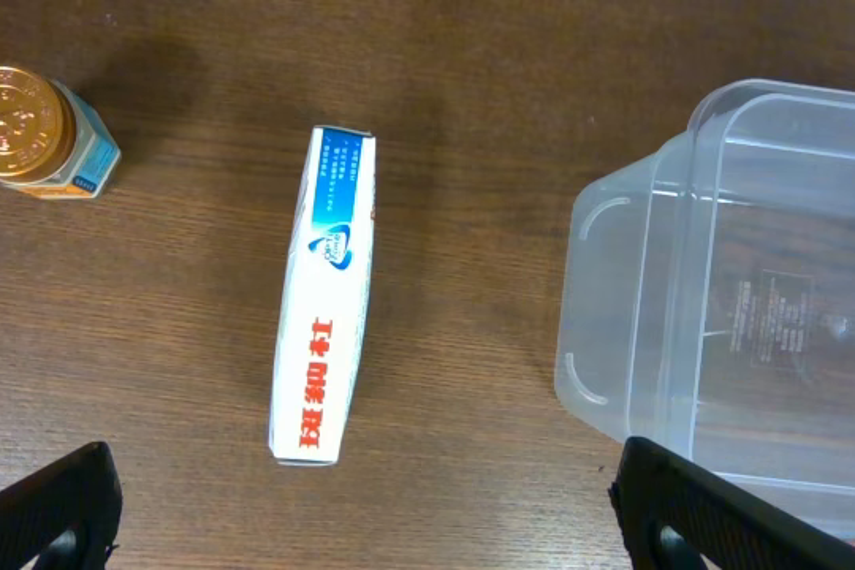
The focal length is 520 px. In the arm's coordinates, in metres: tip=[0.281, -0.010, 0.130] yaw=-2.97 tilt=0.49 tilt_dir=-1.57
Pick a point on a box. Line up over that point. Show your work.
Box: at (326, 287)
Spot straight below the gripper: (345, 387)
Offset right in the picture: about -0.008 m
Offset up in the picture: about 0.036 m
Picture right, in the arm's axes = (cos(yaw), sin(yaw)) = (cos(-2.97), sin(-2.97)) = (-0.985, -0.171)
Picture up, in the arm's axes = (-sin(yaw), cos(yaw)) = (0.171, -0.985)
Move = offset right * picture right + offset up * picture up = -0.008 * (-0.985, -0.171) + 0.036 * (0.171, -0.985) = (0.014, -0.034) m
New position = tip + move = (0.281, -0.010) + (0.014, -0.034) = (0.295, -0.044) m
Distance to move = sqrt(0.014^2 + (-0.034)^2) = 0.037 m
Lined up already (within 0.02 m)? 0.037 >= 0.02, so no
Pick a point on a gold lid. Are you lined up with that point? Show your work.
Gold lid: at (10, 119)
Spot straight below the gripper: (345, 387)
Offset right in the picture: about -0.116 m
Offset up in the picture: about 0.091 m
Picture right, in the arm's axes = (cos(yaw), sin(yaw)) = (cos(-2.97), sin(-2.97)) = (-0.985, -0.171)
Picture up, in the arm's axes = (-sin(yaw), cos(yaw)) = (0.171, -0.985)
Move = offset right * picture right + offset up * picture up = -0.116 * (-0.985, -0.171) + 0.091 * (0.171, -0.985) = (0.130, -0.070) m
New position = tip + move = (0.281, -0.010) + (0.130, -0.070) = (0.411, -0.080) m
Distance to move = sqrt(0.130^2 + (-0.070)^2) = 0.148 m
Lined up (within 0.02 m)? 0.148 >= 0.02, so no
